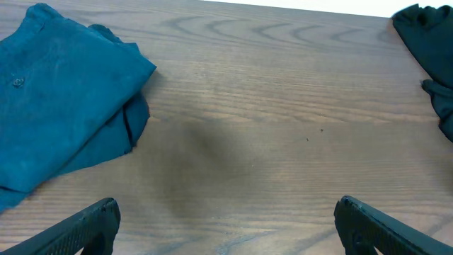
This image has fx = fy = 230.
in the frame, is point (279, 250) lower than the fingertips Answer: Yes
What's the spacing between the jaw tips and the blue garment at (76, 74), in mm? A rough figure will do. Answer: About 309 mm
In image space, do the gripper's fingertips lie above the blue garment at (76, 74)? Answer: No
